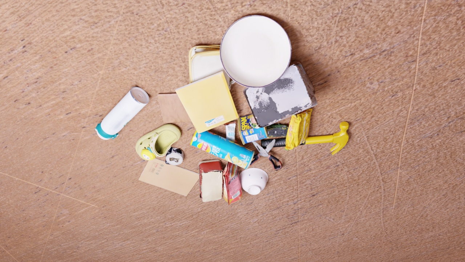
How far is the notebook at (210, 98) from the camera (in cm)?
100.6
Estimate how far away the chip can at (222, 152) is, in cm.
113.0
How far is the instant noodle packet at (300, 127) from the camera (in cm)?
107.3
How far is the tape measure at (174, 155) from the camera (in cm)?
121.7
